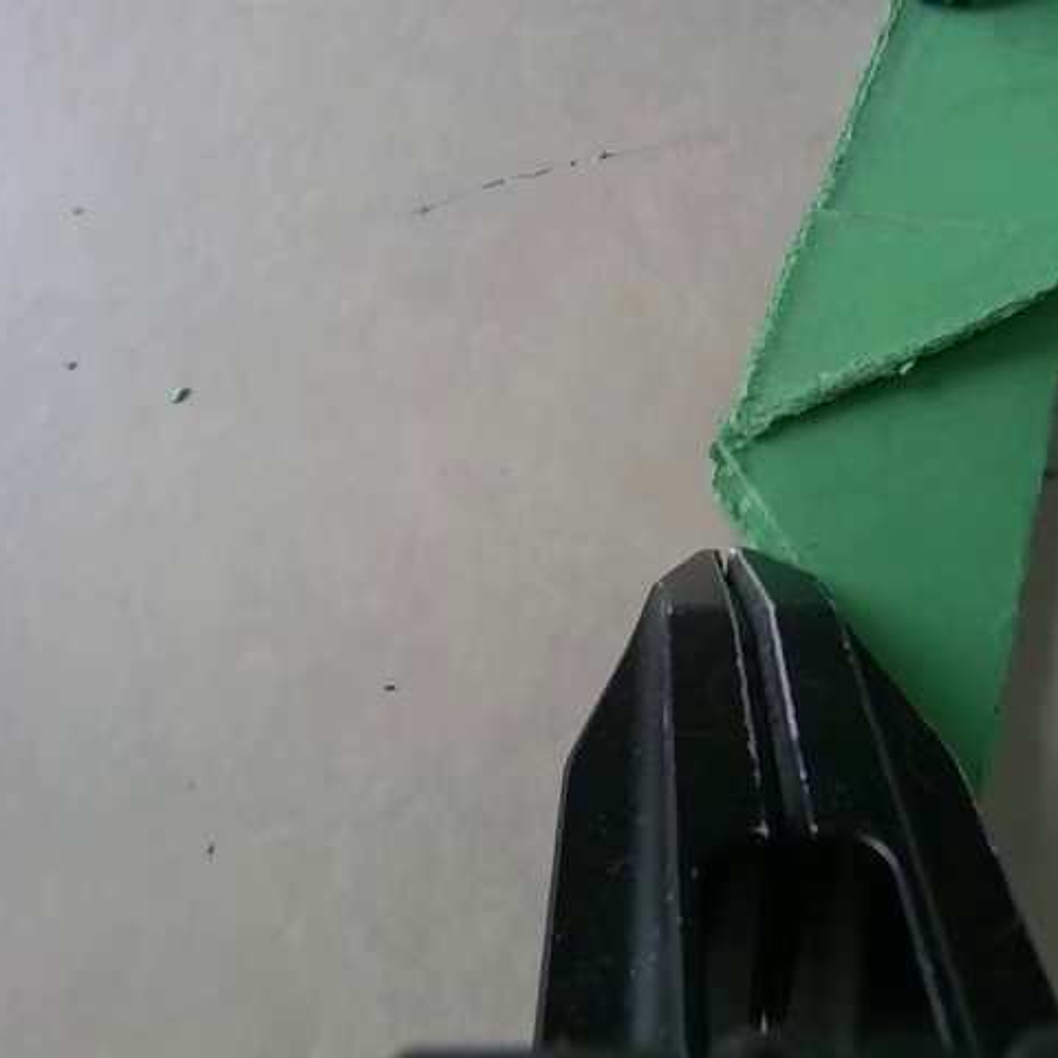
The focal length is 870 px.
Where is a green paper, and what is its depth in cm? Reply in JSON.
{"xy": [995, 170], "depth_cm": 11.2}
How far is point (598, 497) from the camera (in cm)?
10.9
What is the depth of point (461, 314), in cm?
12.0
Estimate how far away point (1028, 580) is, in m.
0.10
